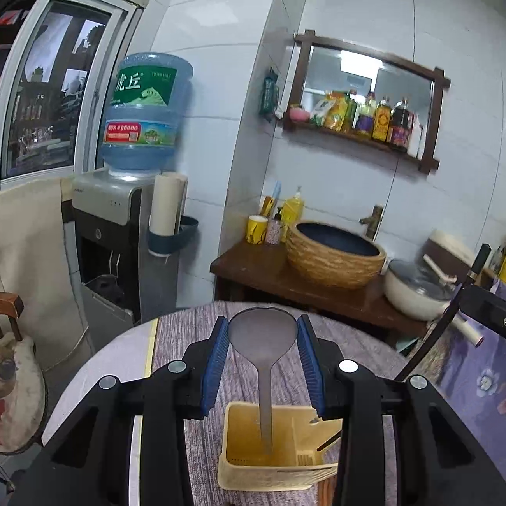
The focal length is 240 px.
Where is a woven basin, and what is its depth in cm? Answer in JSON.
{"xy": [331, 255], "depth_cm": 70.2}
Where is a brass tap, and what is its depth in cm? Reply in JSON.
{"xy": [374, 220], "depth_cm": 93.7}
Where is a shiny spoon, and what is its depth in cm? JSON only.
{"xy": [261, 334], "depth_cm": 11.4}
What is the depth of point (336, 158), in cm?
97.4
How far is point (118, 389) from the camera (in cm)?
6.2
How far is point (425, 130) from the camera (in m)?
0.77
